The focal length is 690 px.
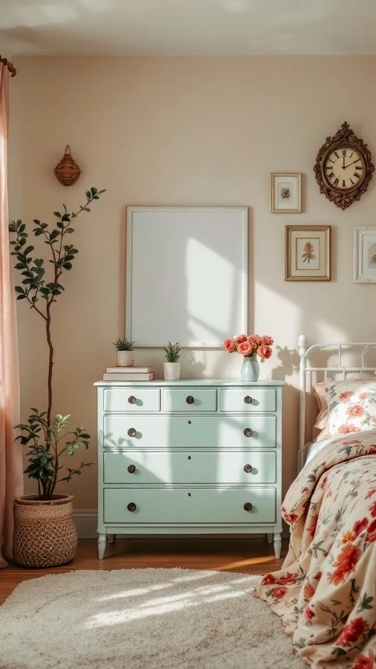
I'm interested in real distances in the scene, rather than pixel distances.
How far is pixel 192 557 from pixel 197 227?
1880mm

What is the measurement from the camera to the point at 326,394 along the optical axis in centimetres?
381

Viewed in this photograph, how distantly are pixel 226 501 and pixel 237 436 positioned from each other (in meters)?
0.34

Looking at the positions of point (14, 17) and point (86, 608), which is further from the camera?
point (14, 17)

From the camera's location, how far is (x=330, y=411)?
3.63 m

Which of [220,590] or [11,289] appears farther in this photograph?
[11,289]

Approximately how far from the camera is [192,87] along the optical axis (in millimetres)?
4148

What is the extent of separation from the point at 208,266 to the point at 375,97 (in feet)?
4.69

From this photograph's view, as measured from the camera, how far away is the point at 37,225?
4.14 metres

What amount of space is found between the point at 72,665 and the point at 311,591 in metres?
0.88

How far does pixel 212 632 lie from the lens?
2533 mm

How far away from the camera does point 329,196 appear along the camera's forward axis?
13.5 feet

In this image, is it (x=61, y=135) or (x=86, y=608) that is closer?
(x=86, y=608)

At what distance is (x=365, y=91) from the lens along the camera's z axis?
414 cm

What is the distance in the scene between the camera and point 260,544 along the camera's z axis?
3932 millimetres

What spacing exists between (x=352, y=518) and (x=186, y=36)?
2828 mm

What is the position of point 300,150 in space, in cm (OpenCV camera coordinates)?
(68, -111, 414)

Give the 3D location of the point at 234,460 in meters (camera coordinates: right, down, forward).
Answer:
(0.25, 0.66, 3.62)

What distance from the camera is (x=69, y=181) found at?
4.09 metres

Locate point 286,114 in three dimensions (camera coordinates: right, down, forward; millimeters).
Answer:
(596, -1327, 4141)

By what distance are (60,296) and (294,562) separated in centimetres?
204
